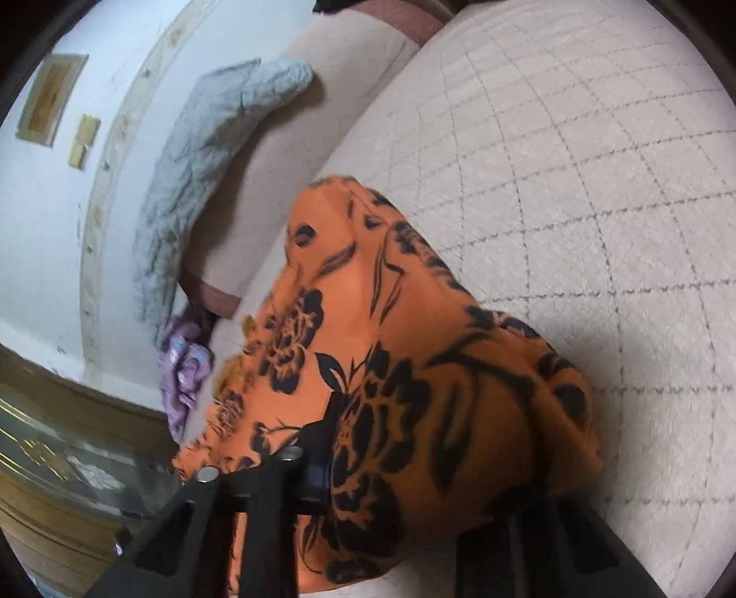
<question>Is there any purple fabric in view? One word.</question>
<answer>Yes</answer>
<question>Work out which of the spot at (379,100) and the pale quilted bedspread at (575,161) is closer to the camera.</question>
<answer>The pale quilted bedspread at (575,161)</answer>
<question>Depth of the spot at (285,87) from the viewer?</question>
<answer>0.308 metres</answer>
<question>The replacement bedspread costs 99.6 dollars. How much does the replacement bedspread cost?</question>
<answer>99.6 dollars</answer>
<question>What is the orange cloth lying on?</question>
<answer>The orange cloth is lying on a pale quilted bedspread.</answer>
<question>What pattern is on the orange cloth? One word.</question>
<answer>Floral</answer>
